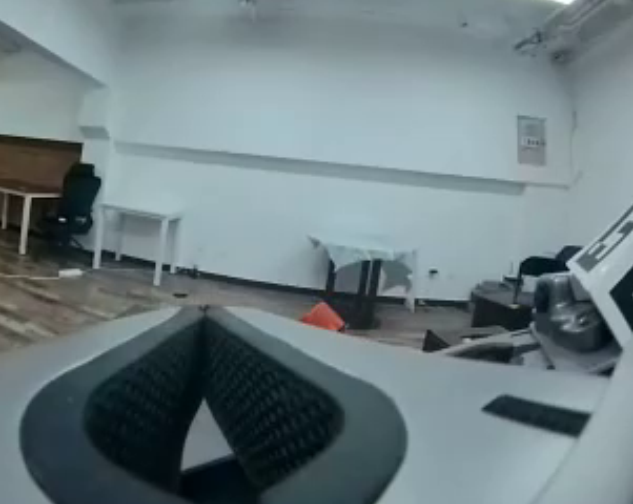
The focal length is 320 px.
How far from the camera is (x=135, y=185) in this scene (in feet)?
11.764

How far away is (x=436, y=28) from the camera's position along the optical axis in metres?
3.543

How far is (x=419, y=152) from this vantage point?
387.7 centimetres

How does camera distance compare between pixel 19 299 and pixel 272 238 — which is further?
pixel 272 238

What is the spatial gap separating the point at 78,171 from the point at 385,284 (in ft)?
13.185

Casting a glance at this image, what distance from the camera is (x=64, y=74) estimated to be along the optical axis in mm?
3063

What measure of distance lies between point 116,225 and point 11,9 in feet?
9.666

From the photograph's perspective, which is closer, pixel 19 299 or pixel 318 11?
pixel 19 299

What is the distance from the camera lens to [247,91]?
3432mm

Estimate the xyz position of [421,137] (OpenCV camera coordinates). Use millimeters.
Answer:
(1326, -1302, 3839)

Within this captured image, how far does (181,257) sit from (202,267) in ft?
0.996

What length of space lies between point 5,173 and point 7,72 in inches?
68.55

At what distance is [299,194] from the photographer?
3865mm

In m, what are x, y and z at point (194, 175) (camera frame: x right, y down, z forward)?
(-1.471, -0.907, 3.657)

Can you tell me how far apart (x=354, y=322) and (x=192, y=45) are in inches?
148.33

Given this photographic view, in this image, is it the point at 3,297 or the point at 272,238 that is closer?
the point at 3,297

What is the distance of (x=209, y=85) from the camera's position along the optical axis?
3348mm

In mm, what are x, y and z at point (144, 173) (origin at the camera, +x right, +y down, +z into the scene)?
(-2156, -930, 3560)

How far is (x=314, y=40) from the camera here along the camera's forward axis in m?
3.390

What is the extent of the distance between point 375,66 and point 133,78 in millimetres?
3128

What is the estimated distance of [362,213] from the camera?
4004 millimetres
